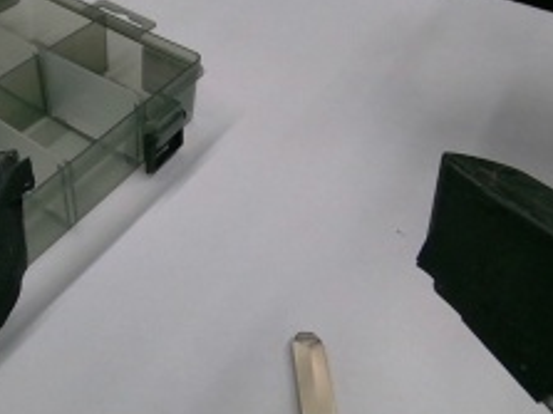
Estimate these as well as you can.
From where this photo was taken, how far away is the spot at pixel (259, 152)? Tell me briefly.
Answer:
About 28.7 centimetres from the camera.
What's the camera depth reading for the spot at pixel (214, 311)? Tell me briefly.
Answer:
Depth: 22.1 centimetres.
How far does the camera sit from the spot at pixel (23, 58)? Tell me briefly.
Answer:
Roughly 25.6 centimetres.
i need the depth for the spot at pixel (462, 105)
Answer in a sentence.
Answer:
I'd say 34.6 centimetres.
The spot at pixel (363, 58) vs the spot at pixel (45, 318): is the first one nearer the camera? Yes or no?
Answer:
no
